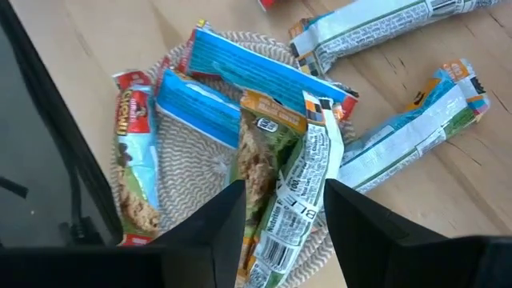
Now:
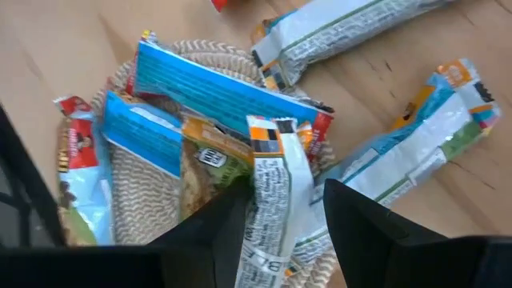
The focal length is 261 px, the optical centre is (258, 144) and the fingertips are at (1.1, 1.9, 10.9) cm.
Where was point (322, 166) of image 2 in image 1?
[345, 141]
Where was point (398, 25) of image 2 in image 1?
[414, 30]
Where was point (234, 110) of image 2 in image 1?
[280, 89]
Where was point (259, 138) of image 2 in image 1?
[310, 109]
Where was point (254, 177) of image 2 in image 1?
[306, 138]
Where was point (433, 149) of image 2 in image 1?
[436, 127]
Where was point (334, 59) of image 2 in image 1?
[358, 55]
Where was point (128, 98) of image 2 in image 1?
[182, 76]
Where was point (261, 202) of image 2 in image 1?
[309, 159]
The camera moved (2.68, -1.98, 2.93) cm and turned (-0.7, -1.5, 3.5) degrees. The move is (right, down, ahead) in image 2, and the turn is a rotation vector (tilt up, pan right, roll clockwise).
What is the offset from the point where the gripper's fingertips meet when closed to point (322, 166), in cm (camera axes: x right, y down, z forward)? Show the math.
Match in image 1: (345, 141)
Lens distortion: small
Corrected for the turn = (345, 141) rotated by (0.7, 1.5, -3.5) degrees = (352, 132)
Disparity in y = 132 - 166 = -34 px
Pixels from centre = 132 - 144 = -12 px
Depth = (focal length · move down - pixels from centre · move ahead) / disparity = (261 · (-1.98) - (-12) · 2.93) / (-34) = (-516.78 - (-35.16)) / (-34) = -481.62 / (-34) = 14.2 cm
Right of the camera = (x - centre x) · depth / focal length = (322 - 258) · 14.2 / 261 = 3.5 cm
Down from the camera = (y - centre y) · depth / focal length = (166 - 144) · 14.2 / 261 = 1.2 cm
From the fingertips = (right, down, depth) - fingertips = (3.5, 1.2, 14.2) - (1.1, 1.9, 10.9) = (2.4, -0.7, 3.3) cm
Between the fingers? no
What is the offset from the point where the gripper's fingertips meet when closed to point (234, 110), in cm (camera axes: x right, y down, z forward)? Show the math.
Match in image 1: (280, 89)
Lens distortion: small
Corrected for the turn = (280, 89) rotated by (0.7, 1.5, -3.5) degrees = (283, 84)
Disparity in x = 283 - 234 = 49 px
Pixels from centre = 283 - 258 = 25 px
Depth = (focal length · move right - pixels from centre · move ahead) / disparity = (261 · 2.68 - 25 · 2.93) / 49 = (699.48 - 73.25) / 49 = 626.23 / 49 = 12.8 cm
Right of the camera = (x - centre x) · depth / focal length = (234 - 258) · 12.8 / 261 = -1.2 cm
Down from the camera = (y - centre y) · depth / focal length = (110 - 144) · 12.8 / 261 = -1.7 cm
From the fingertips = (right, down, depth) - fingertips = (-1.2, -1.7, 12.8) - (1.1, 1.9, 10.9) = (-2.3, -3.6, 1.9) cm
Between the fingers? no
